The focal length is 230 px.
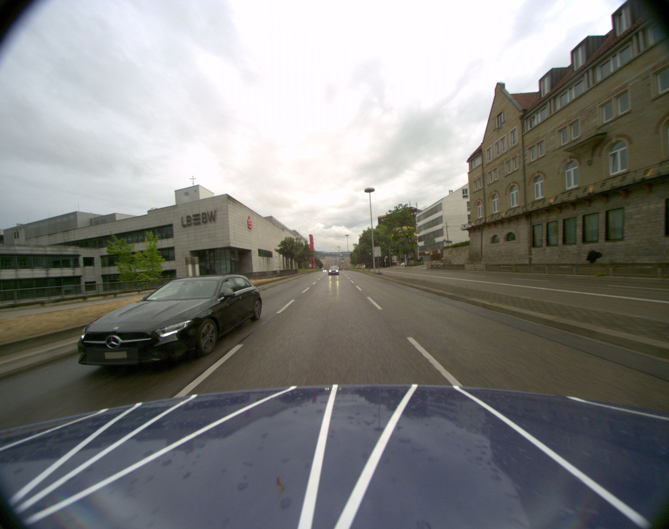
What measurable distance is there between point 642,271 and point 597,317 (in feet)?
41.9

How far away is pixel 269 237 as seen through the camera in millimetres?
53708

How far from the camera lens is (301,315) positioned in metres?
7.96

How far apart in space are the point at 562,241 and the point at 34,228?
316 feet

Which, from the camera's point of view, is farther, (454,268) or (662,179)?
(454,268)

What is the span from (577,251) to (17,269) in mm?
68828

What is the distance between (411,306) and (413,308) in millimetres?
324

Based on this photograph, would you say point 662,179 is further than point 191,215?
No

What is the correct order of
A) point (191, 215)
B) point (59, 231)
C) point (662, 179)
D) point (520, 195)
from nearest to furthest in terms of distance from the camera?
1. point (662, 179)
2. point (520, 195)
3. point (191, 215)
4. point (59, 231)

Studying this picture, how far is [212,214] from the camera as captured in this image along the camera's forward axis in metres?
34.2

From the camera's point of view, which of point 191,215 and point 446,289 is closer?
point 446,289

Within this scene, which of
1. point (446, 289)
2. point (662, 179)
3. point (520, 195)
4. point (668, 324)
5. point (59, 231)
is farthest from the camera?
point (59, 231)

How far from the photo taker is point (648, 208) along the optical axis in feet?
50.3

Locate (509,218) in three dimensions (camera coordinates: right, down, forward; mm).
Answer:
(19672, -5507, 26542)

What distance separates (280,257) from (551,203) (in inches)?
2106

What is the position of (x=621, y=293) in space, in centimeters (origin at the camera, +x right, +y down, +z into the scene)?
(1162, 107, 955)

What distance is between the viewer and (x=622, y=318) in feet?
19.3

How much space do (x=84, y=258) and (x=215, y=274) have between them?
1104 inches

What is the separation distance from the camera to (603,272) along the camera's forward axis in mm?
14728

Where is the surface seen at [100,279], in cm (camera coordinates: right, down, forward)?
(-4451, 237, 4447)

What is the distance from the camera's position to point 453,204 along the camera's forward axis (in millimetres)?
59647

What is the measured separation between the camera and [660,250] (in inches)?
581

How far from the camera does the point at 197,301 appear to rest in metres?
5.74
